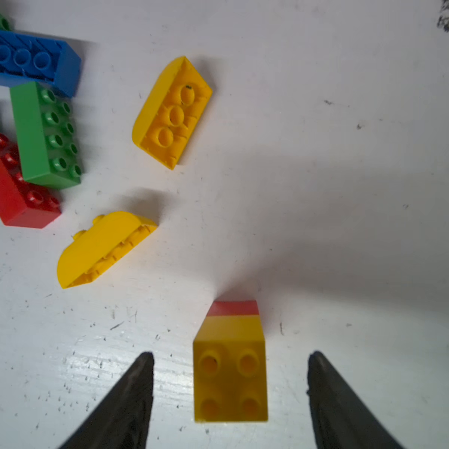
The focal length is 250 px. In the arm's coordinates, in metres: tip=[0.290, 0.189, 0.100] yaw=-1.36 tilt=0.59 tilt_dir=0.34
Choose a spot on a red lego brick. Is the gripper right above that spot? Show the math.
Red lego brick: pixel (25, 204)
Where the gripper would land: (235, 356)
Gap right in the image: about -0.142 m
Gap up in the image: about 0.067 m
Image right, in the arm's axes = (cos(yaw), sin(yaw)) = (cos(-1.36), sin(-1.36)) = (0.209, -0.978)
Image up, in the arm's axes = (-sin(yaw), cos(yaw)) = (0.978, 0.209)
Move = gap right * image right + gap up * image up = -0.142 * (0.209, -0.978) + 0.067 * (0.978, 0.209) = (0.036, 0.153) m
New position = tip + move = (0.290, 0.189) + (0.036, 0.153) = (0.326, 0.342) m
Length of the move = sqrt(0.036^2 + 0.153^2) = 0.157 m
Lined up (within 0.02 m)? 0.157 >= 0.02, so no
